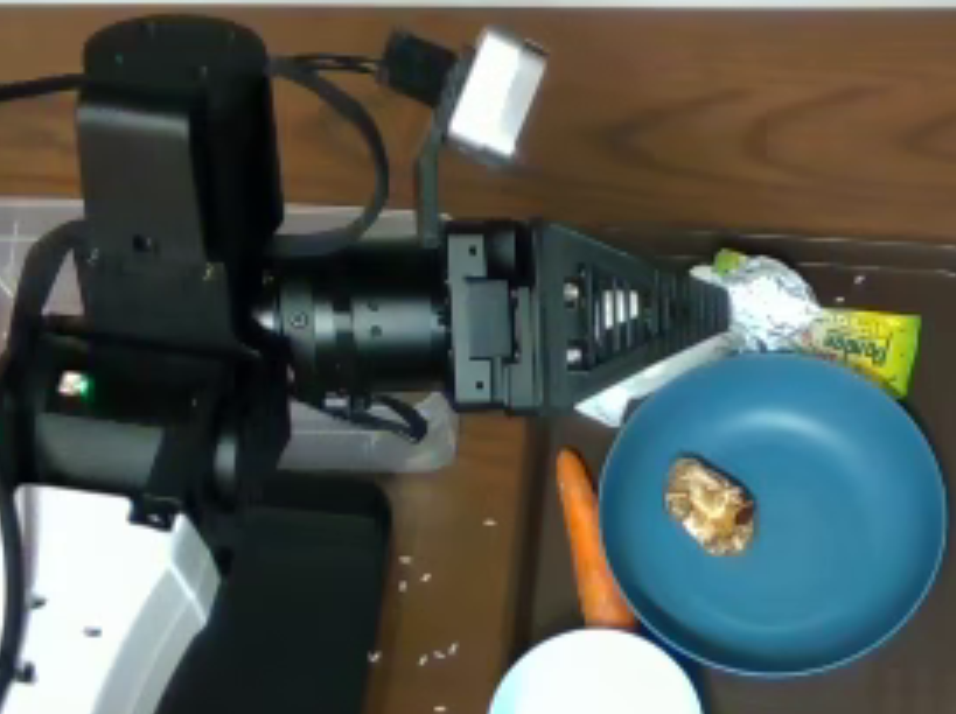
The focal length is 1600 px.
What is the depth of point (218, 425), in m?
0.497
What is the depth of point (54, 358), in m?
0.495
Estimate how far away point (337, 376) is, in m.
0.562
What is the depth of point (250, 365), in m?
0.527
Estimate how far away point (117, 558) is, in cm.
46.3
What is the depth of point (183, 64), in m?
0.498
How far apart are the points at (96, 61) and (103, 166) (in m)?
0.037
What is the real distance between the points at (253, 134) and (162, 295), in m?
0.059
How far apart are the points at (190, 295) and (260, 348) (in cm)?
2.7
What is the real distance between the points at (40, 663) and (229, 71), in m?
0.192
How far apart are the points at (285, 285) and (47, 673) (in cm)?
16.6
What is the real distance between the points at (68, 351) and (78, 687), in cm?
11.5
